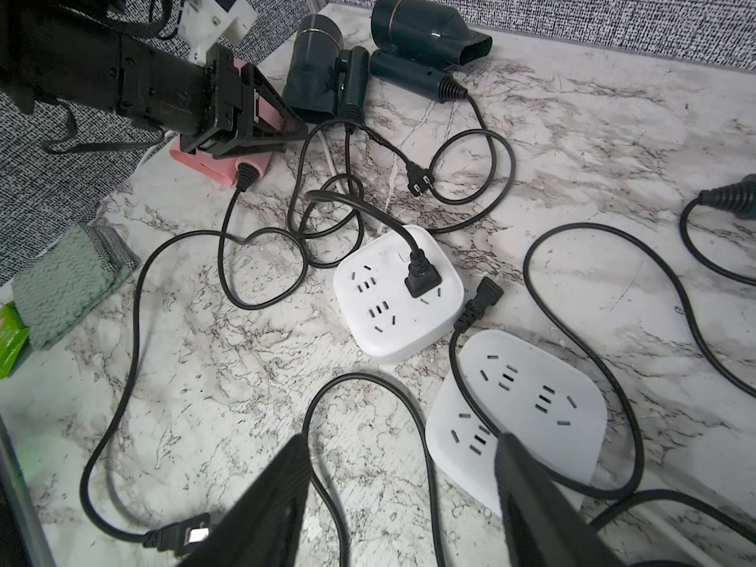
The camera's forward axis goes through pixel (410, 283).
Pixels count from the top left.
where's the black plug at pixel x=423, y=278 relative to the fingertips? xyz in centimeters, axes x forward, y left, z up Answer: (16.0, -1.5, 4.8)
